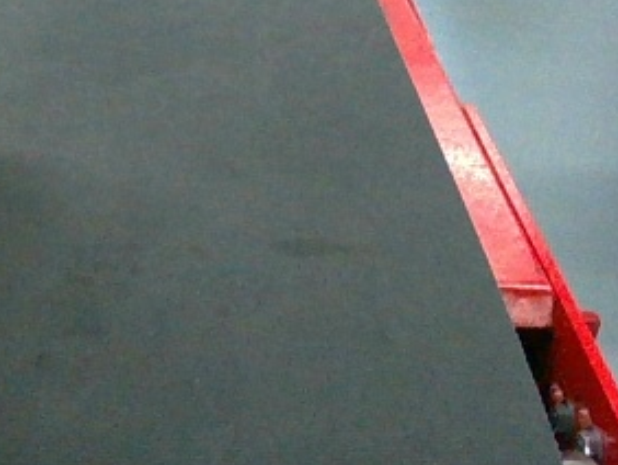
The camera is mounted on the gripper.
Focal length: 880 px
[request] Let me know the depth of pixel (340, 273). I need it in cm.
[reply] 48.1 cm
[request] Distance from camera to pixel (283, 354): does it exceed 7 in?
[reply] Yes
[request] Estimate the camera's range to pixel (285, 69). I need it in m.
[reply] 0.707 m
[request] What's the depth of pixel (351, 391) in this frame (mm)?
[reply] 409 mm
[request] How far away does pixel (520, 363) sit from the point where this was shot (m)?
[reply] 0.433 m
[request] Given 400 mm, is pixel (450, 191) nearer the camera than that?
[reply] No
